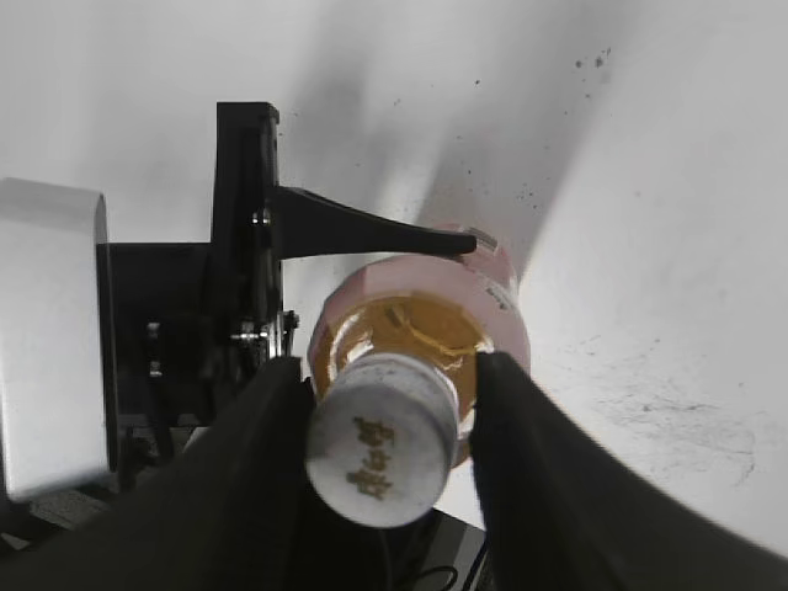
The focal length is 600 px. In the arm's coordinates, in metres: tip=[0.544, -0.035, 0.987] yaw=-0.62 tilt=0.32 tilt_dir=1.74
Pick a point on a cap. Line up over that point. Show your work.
Cap: pixel (381, 451)
Spot straight below the gripper: (391, 399)
Gap right in the image ~ 0.001 m
Gap up in the image ~ -0.007 m
Image right, in the arm's axes = (cos(yaw), sin(yaw)) = (cos(-0.62), sin(-0.62)) = (0.814, -0.581)
Image up, in the arm's axes = (-sin(yaw), cos(yaw)) = (0.581, 0.814)
Move = gap right * image right + gap up * image up = 0.001 * (0.814, -0.581) + (-0.007) * (0.581, 0.814) = (-0.003, -0.006) m
Target = tip + move = (0.544, -0.035) + (-0.003, -0.006) = (0.541, -0.041) m
Distance to move = sqrt((-0.003)**2 + (-0.006)**2) = 0.007 m
Already lined up (within 0.02 m)? 0.007 < 0.02, so yes
